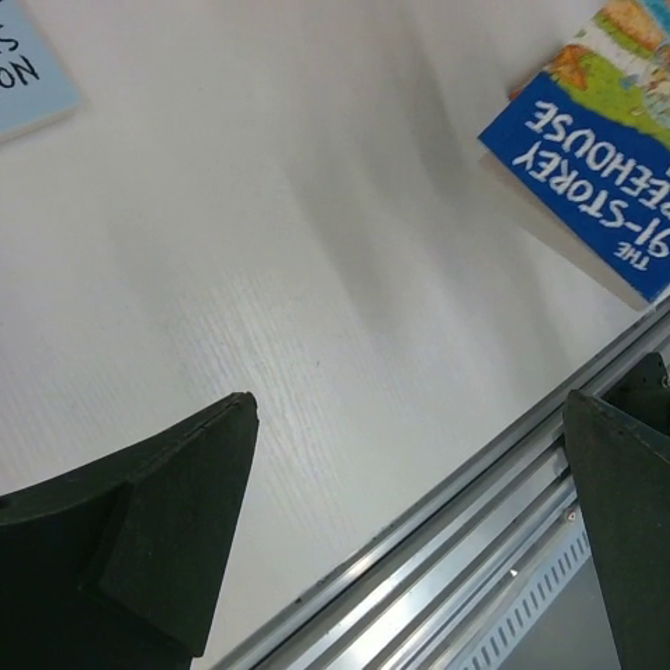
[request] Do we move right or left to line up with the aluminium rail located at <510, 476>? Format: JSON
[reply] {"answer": "right"}
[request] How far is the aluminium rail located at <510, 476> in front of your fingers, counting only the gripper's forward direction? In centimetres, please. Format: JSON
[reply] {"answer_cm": 12.8}
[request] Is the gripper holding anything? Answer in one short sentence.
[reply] No, the gripper's jaws are open and empty.
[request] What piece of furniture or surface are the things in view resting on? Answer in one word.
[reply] Table
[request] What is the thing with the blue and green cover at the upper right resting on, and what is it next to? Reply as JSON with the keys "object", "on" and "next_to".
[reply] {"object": "book", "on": "white tabletop", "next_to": "metal rail"}
